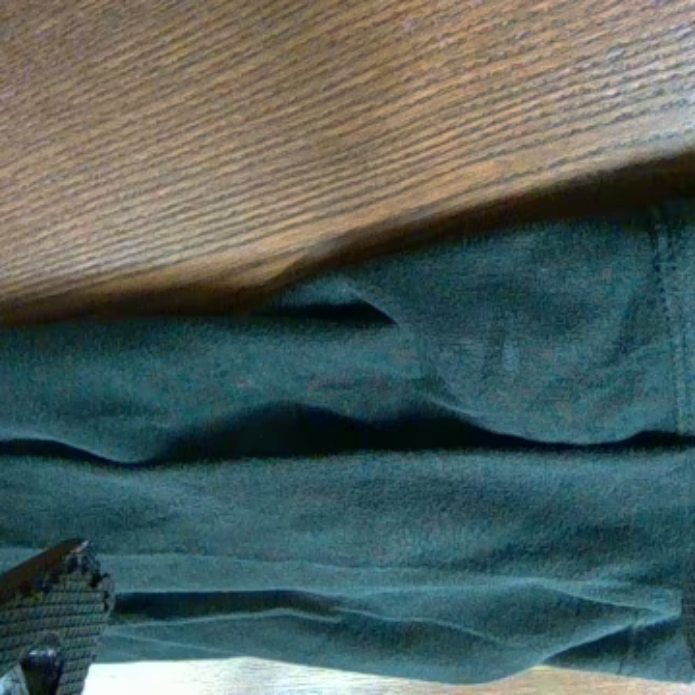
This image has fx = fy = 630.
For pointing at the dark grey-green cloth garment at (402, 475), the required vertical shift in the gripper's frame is down.
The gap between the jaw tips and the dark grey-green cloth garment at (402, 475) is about 9.9 cm.
